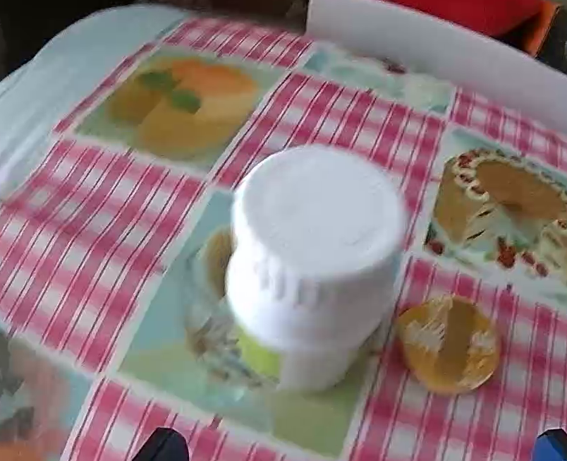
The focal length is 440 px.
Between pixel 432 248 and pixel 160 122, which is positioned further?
pixel 160 122

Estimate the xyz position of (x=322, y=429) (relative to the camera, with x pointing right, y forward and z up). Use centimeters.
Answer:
(1.6, 17.6, -8.7)

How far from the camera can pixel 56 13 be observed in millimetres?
493

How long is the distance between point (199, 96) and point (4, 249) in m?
0.164

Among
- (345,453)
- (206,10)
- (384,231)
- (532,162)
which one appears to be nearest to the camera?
(384,231)

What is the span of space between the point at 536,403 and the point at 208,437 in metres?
0.164

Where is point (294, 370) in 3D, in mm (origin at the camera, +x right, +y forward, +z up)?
(3, 153, -51)

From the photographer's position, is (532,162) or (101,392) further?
(532,162)

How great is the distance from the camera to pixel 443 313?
0.637 feet

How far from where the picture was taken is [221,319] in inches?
8.15

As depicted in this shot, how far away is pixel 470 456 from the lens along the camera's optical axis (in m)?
0.166

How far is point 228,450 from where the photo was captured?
0.558 feet

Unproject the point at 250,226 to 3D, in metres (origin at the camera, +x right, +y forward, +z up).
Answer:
(-0.009, 0.115, 0.001)

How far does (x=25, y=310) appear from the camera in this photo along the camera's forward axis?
0.662ft

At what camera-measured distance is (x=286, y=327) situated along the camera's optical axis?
13.0 centimetres

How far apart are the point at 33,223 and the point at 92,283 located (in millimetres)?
63

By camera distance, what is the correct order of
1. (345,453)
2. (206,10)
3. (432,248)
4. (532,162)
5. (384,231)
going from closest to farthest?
(384,231) < (345,453) < (432,248) < (532,162) < (206,10)

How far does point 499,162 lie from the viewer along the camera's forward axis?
0.273 m

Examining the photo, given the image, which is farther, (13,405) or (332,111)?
(332,111)

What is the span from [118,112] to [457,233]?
0.792 feet

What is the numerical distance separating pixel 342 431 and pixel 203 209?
140 mm

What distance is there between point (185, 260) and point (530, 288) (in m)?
0.194

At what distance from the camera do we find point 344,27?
1.250 feet
